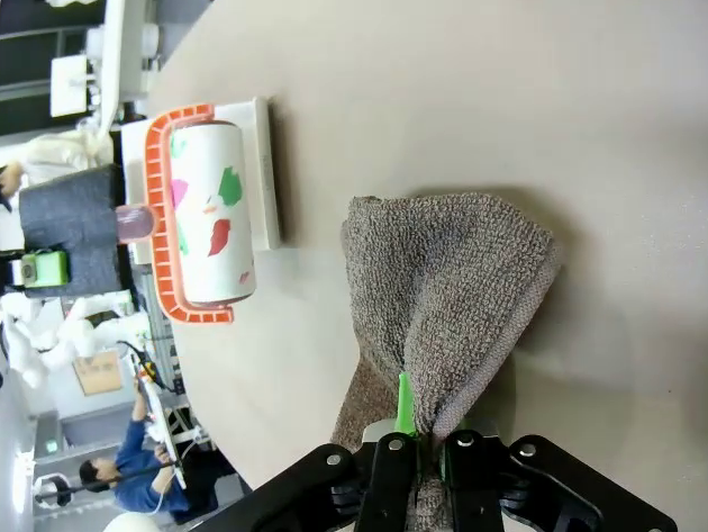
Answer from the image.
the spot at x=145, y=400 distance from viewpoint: 2191 mm
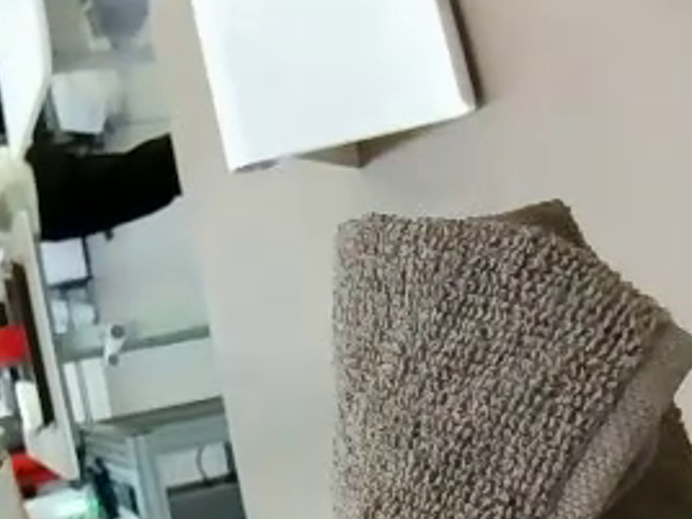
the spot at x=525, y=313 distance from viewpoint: 123 mm
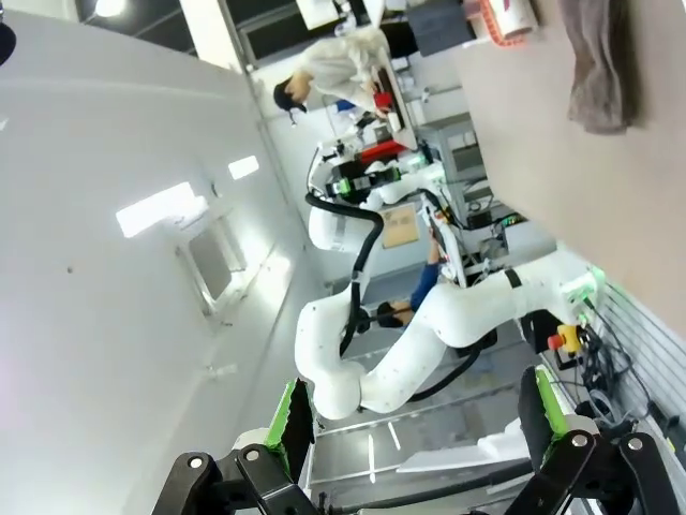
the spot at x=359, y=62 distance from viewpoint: 2018 mm
